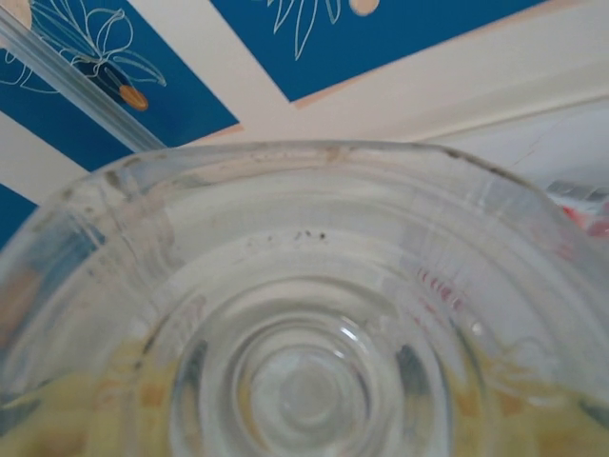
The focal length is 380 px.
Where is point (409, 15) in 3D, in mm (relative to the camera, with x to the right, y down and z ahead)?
(124, -247, 431)

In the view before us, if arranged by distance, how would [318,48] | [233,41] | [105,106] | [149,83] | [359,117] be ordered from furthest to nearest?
1. [105,106]
2. [149,83]
3. [359,117]
4. [233,41]
5. [318,48]

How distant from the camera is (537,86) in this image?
1.478 feet

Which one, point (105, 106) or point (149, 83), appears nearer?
point (149, 83)

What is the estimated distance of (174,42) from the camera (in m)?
0.58

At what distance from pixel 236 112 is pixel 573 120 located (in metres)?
0.50

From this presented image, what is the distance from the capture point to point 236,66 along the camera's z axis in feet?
1.90

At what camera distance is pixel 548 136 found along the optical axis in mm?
435

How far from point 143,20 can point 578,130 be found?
60.6 centimetres

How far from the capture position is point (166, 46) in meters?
0.59

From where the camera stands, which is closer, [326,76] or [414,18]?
[414,18]

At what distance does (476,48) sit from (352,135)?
22.9 centimetres

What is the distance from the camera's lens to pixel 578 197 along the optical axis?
310mm

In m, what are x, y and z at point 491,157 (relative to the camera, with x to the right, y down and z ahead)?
(0.237, -0.089, 0.466)

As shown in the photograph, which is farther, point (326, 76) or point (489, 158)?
point (326, 76)

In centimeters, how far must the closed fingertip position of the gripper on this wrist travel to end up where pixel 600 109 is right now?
49.2

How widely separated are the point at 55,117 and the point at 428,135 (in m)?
0.68

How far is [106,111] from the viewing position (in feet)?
2.50

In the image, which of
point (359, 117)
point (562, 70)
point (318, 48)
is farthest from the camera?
point (359, 117)

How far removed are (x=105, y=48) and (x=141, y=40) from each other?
0.292 ft

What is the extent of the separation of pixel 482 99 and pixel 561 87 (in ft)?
0.28

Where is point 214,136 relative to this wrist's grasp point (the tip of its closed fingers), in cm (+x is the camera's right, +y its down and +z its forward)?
(-17.8, -21.8, 65.5)

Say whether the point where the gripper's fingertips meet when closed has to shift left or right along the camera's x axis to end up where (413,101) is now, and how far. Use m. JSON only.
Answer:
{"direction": "right", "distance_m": 0.156}

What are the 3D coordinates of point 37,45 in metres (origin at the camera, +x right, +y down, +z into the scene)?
(-0.479, -0.331, 0.670)

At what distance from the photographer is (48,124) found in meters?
0.69

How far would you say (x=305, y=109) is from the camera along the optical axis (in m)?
0.61
